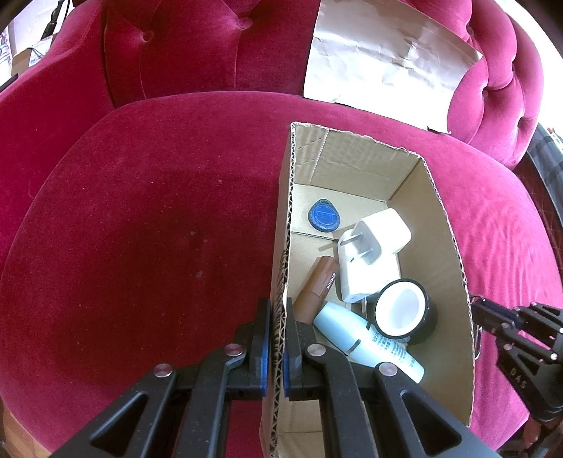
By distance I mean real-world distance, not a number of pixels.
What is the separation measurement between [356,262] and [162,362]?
0.496ft

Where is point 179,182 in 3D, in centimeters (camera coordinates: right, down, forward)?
(-10.1, -4.8, 21.0)

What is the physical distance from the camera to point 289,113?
11.87 inches

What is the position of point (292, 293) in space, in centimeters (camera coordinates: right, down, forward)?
(0.8, 4.5, 15.5)

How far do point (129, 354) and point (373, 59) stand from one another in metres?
0.50

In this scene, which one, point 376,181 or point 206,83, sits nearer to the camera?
point 376,181

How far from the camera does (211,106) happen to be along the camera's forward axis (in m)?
0.31

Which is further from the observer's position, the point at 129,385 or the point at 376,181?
the point at 376,181

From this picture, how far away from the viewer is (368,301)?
14.9cm

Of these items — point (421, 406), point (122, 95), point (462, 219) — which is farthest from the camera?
point (122, 95)

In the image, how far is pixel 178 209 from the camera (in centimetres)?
19.2

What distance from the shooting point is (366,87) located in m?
0.33

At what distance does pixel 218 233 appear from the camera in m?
0.18

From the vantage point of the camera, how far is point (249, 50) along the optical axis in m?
0.30

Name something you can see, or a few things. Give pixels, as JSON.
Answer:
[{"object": "cardboard box", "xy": [282, 226]}]

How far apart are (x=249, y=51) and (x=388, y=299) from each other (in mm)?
410

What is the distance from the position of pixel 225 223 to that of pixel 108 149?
0.23 m

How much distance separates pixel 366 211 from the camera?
0.21m
